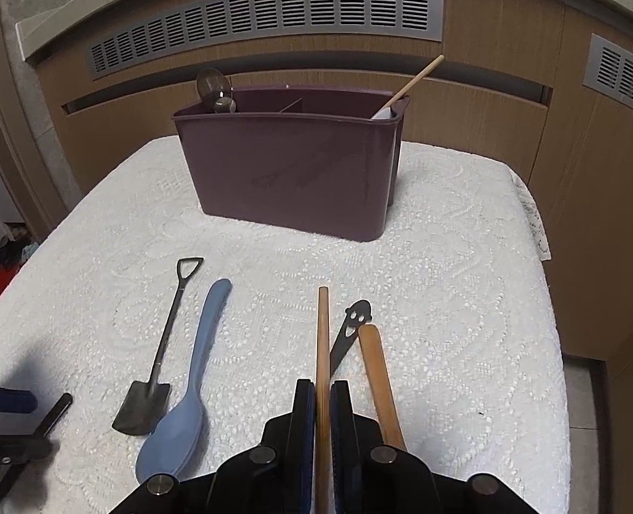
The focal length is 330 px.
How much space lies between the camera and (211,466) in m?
0.14

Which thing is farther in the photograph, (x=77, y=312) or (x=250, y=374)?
(x=77, y=312)

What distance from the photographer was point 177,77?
451 millimetres

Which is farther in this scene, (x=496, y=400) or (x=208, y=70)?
(x=208, y=70)

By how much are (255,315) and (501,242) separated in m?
0.22

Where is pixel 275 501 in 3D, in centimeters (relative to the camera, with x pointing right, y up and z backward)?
(-1.0, -5.6, -6.1)

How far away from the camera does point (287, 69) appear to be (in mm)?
415

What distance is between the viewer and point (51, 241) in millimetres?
318

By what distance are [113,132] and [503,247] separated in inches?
26.80

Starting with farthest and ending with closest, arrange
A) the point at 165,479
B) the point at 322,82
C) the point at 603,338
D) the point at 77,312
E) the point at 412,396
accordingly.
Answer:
the point at 603,338 → the point at 322,82 → the point at 77,312 → the point at 412,396 → the point at 165,479

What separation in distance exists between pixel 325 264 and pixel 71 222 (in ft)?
1.11

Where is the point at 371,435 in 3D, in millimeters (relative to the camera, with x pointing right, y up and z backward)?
(16, -51, -84)

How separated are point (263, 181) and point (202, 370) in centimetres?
15.2

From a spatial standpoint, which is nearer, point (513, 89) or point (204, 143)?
point (204, 143)

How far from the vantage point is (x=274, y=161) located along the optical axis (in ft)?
0.80

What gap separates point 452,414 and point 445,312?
0.244ft

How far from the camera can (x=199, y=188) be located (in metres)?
0.29

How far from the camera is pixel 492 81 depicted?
0.34 m

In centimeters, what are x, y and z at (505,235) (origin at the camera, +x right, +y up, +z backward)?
(17.4, 2.5, -27.2)

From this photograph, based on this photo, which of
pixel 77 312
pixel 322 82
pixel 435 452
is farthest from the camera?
pixel 322 82

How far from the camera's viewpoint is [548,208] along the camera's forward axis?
0.41m

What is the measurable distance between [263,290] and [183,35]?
428 mm

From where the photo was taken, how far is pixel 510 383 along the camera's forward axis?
169mm
